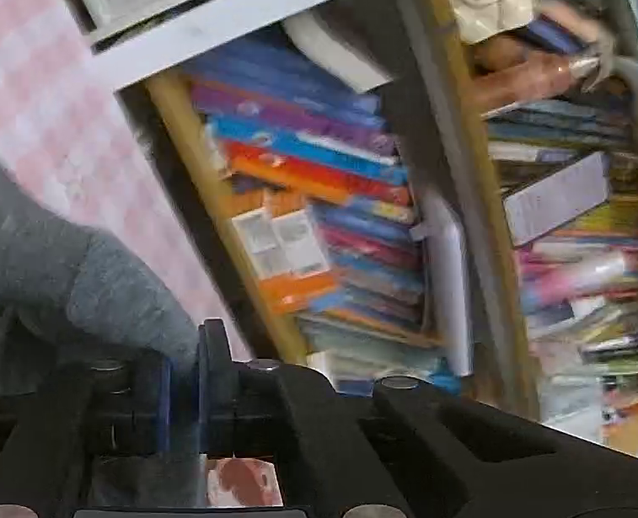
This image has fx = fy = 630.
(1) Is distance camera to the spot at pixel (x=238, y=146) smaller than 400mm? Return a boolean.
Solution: False
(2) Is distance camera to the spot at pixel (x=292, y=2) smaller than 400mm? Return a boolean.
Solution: False
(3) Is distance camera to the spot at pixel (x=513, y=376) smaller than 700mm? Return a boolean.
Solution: False
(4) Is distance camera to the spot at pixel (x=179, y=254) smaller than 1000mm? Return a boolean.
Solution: True
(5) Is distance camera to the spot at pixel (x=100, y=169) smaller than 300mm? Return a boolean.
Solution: False
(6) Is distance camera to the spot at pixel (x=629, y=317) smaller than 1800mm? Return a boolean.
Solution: True
